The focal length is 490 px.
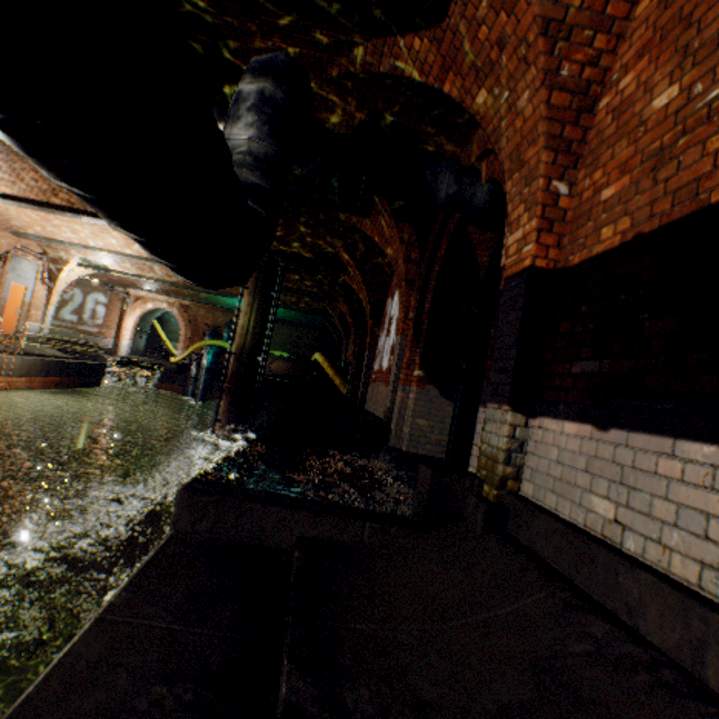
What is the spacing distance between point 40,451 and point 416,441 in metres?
19.1

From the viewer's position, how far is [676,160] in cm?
247

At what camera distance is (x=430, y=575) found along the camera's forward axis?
2902mm

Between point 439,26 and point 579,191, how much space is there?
196 cm

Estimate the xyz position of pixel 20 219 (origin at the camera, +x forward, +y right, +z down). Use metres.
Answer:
(16.42, -11.49, -4.74)

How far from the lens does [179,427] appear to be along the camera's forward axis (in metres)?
29.1

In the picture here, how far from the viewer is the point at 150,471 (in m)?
26.1

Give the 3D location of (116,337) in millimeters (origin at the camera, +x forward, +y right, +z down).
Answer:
(31857, -15905, -1393)

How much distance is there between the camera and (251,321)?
51.2 ft

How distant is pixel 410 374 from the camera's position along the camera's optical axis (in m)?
8.08

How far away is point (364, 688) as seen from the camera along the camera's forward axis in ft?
6.02

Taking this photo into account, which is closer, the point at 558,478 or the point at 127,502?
the point at 558,478

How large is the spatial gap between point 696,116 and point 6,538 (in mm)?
18540

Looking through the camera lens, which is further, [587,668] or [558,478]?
[558,478]

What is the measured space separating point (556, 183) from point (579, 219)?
0.34 metres

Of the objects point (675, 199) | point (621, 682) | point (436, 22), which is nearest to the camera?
point (621, 682)

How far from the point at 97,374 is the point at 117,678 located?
25425 mm

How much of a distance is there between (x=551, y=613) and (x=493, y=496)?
4.08 ft

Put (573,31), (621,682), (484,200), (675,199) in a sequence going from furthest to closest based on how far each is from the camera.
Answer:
(484,200) > (573,31) > (675,199) > (621,682)

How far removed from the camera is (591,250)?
3119 mm

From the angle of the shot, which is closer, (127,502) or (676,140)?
(676,140)

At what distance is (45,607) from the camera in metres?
11.7

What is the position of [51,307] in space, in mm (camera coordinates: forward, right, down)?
(22665, -14365, -2429)
